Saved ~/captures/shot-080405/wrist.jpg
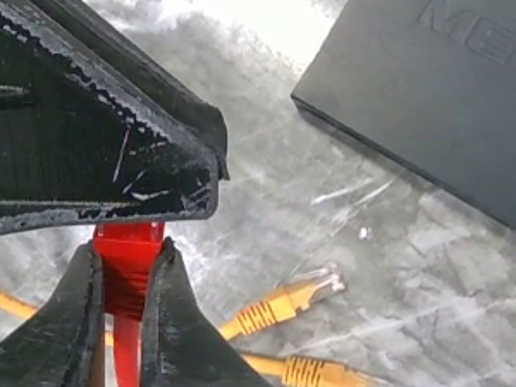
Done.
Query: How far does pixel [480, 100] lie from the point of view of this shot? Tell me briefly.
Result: Pixel [480, 100] lies at roughly 24 cm from the camera.
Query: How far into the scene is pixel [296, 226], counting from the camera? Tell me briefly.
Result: The camera's distance to pixel [296, 226] comes out to 28 cm.
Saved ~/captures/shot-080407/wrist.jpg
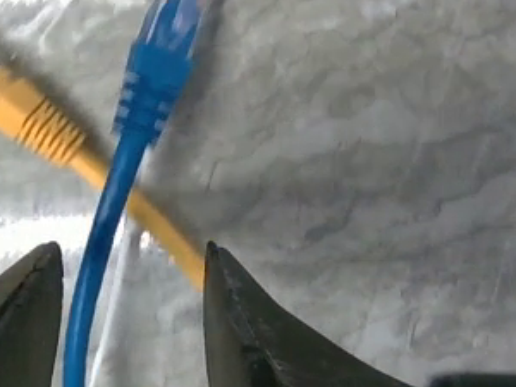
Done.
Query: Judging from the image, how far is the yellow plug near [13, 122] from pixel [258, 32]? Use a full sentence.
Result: Between the yellow plug near [13, 122] and pixel [258, 32], the distance is 6 cm.
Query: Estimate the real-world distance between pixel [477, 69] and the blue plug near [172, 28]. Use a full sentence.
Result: A string stretched from pixel [477, 69] to the blue plug near [172, 28] would measure 7 cm.
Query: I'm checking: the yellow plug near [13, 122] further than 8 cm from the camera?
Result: Yes
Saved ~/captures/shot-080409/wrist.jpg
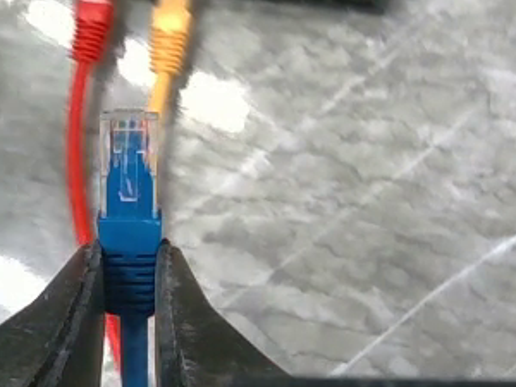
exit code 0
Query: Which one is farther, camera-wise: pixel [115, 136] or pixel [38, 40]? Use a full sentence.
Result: Of pixel [115, 136] and pixel [38, 40], the one with the larger depth is pixel [38, 40].
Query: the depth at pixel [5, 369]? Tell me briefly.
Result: From the lens, pixel [5, 369] is about 8 cm away.
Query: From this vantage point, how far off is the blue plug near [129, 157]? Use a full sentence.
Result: The camera is separated from the blue plug near [129, 157] by 13 cm.
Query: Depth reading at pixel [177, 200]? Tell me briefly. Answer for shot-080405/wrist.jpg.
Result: The distance between the lens and pixel [177, 200] is 12 cm.
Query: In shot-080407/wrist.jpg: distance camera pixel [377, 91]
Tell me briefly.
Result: From the lens, pixel [377, 91] is about 16 cm away.
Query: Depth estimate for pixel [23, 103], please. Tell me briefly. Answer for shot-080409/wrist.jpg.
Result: Pixel [23, 103] appears at a camera distance of 25 cm.
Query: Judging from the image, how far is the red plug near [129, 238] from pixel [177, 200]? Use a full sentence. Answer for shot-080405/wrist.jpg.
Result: The red plug near [129, 238] and pixel [177, 200] sit about 2 cm from each other.
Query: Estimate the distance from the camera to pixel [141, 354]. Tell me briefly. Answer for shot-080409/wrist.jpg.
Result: Pixel [141, 354] lies at roughly 14 cm from the camera.
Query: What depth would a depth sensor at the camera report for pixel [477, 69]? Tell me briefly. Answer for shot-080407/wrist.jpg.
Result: The camera sees pixel [477, 69] at a depth of 16 cm.
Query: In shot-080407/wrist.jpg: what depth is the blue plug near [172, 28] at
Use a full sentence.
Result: The scene depth at the blue plug near [172, 28] is 15 cm.
